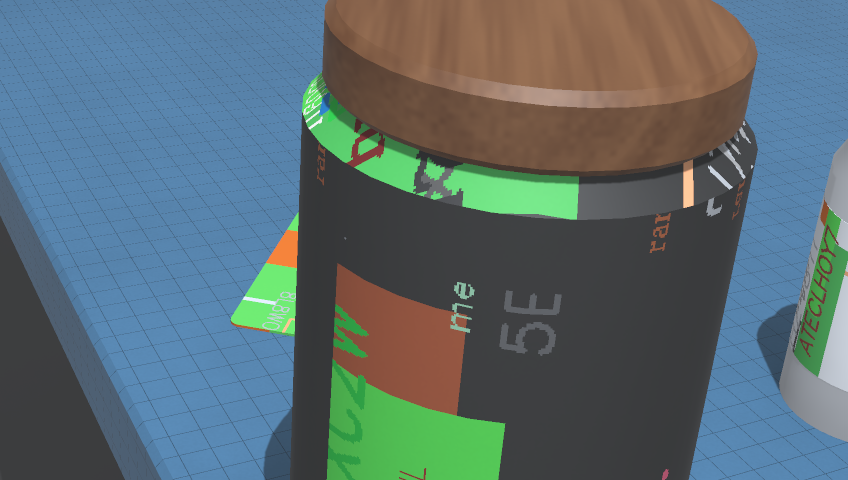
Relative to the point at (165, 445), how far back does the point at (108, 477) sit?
44.3 centimeters.

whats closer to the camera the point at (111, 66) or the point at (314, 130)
The point at (314, 130).

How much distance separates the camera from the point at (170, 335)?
38.2 centimeters.

